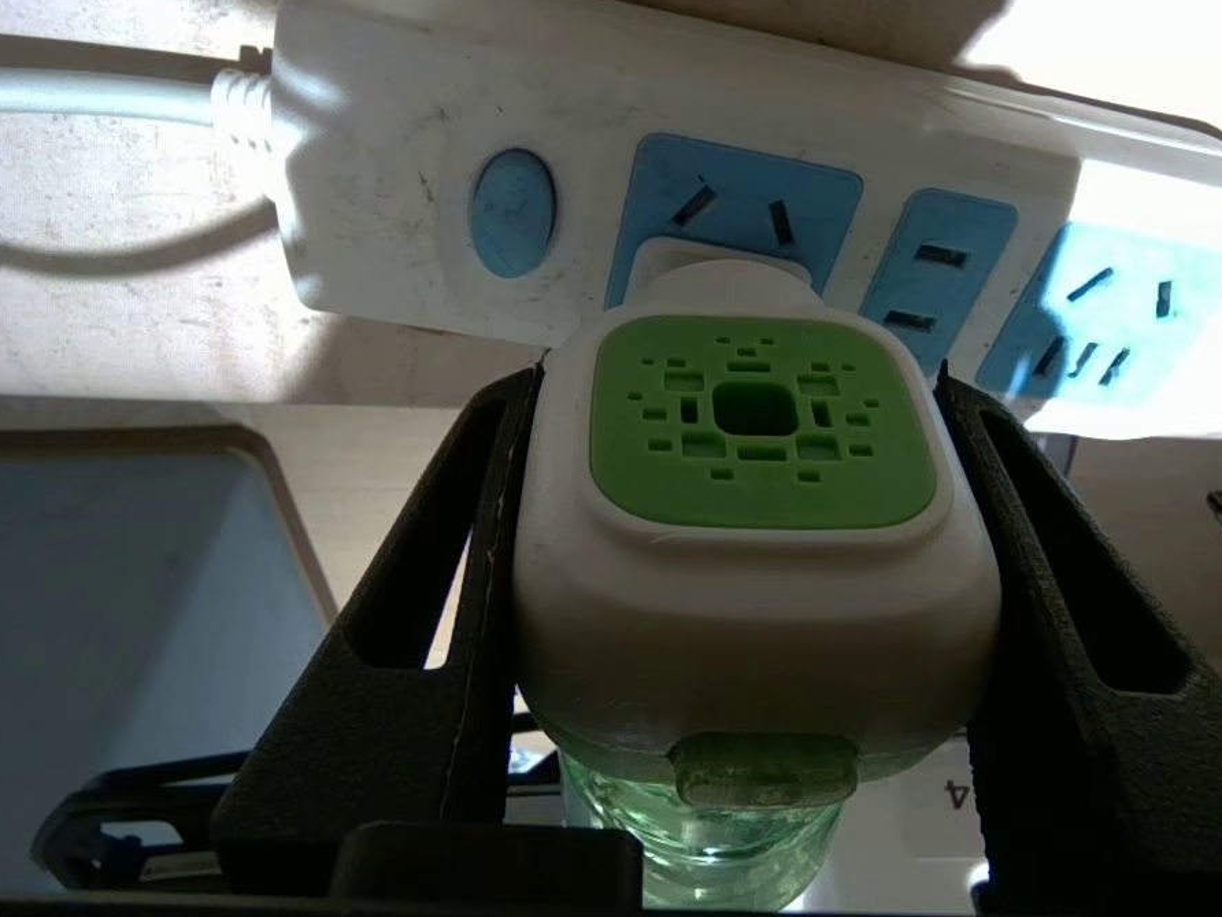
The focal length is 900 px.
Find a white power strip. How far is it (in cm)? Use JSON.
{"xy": [413, 95], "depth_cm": 12.5}
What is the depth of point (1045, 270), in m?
0.146
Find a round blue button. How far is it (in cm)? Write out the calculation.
Pixel: (511, 213)
Opposite edges: (513, 148), (513, 277)
Size in pixels = 277 - 148 = 129 px
Physical size ≈ 2.1 cm
Distance from the camera = focal length × physical size / size in pixels = 900 × 2.1 / 129 = 14.7 cm
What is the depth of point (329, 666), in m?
0.075
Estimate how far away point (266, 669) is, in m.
1.167
